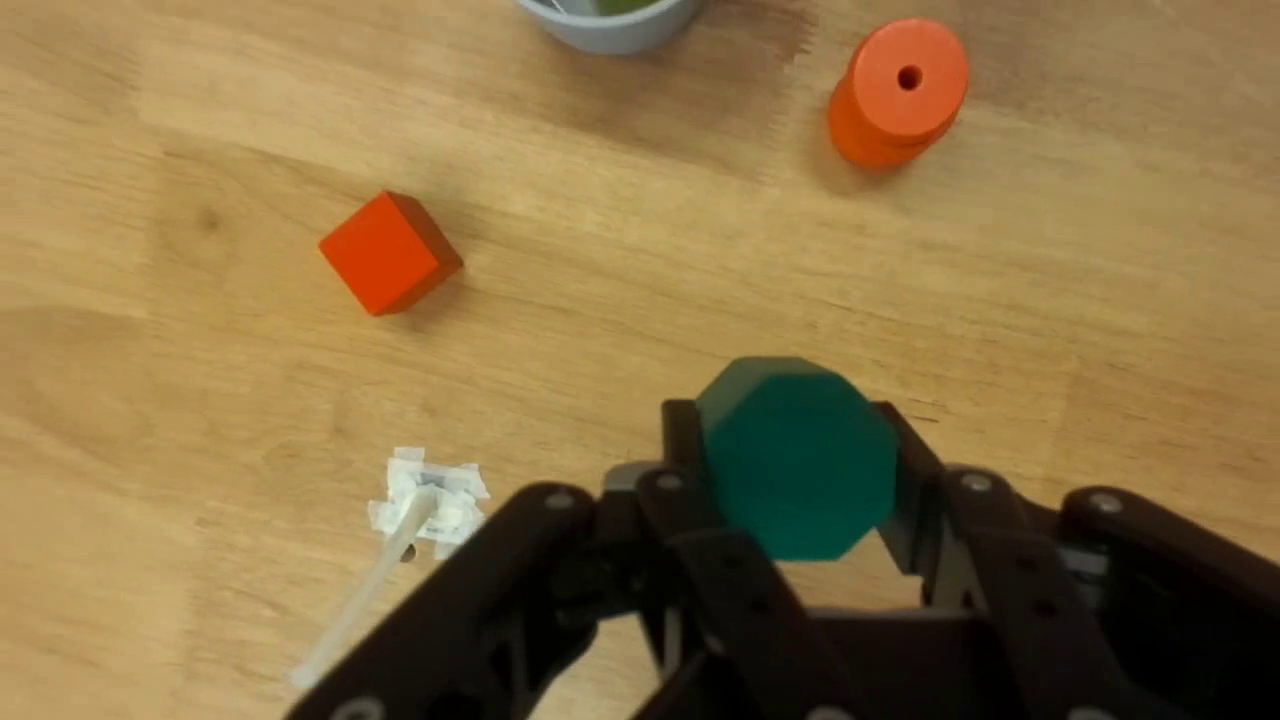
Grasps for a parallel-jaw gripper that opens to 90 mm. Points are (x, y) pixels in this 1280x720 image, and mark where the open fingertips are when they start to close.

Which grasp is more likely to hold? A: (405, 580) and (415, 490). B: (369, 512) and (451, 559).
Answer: B

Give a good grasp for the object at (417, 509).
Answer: [[367, 534], [432, 569]]

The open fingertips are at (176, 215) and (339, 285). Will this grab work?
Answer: No

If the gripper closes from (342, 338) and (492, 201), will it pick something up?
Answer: Yes

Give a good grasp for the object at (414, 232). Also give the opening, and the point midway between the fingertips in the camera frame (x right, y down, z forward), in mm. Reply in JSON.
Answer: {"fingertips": [[347, 298], [459, 212]], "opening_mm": 55, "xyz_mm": [-92, -41, 280]}

